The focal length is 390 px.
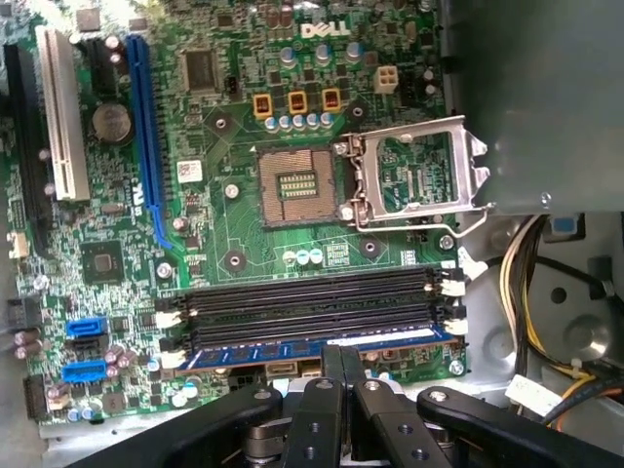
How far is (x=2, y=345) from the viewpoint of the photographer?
0.196 m

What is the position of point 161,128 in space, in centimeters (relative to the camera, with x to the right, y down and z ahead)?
(-8.2, -6.0, 20.7)

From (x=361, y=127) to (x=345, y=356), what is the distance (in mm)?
125

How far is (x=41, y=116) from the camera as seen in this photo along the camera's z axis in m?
0.197

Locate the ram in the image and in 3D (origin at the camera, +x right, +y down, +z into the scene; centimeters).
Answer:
[312, 347], at (0.0, 5.5, 19.5)

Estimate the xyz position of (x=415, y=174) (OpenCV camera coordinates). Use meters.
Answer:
(0.057, -0.036, 0.214)

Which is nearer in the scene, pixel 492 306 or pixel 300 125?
pixel 300 125

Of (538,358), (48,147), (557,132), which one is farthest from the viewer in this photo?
(538,358)

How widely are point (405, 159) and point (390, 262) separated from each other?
0.058m

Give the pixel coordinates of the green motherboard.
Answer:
(235, 224)

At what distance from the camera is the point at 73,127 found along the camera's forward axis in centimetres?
19.7

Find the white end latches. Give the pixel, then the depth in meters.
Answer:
(453, 285), 0.199 meters

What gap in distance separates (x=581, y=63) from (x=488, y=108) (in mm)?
61

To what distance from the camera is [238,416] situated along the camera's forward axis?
0.322 ft

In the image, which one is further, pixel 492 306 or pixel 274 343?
pixel 492 306

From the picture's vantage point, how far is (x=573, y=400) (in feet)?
0.589

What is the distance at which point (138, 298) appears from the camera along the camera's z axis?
21.1 cm

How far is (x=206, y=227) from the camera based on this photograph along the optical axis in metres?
0.211

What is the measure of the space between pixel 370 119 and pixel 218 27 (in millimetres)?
96

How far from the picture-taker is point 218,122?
0.683ft
